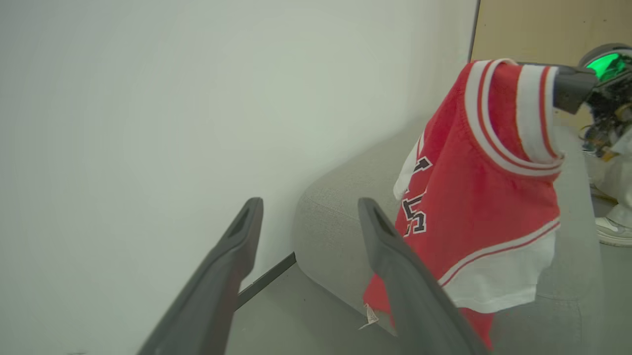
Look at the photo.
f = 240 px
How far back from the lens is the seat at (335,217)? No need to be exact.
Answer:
The camera sees the seat at (335,217) at a depth of 0.49 m.
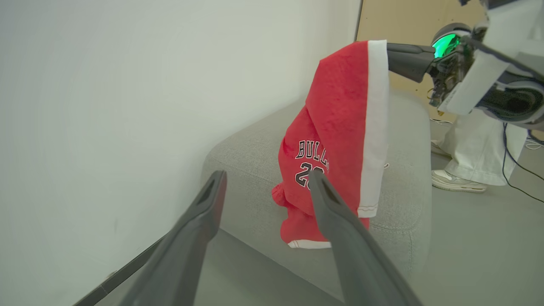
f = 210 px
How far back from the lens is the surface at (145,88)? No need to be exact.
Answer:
The camera sees the surface at (145,88) at a depth of 0.47 m.
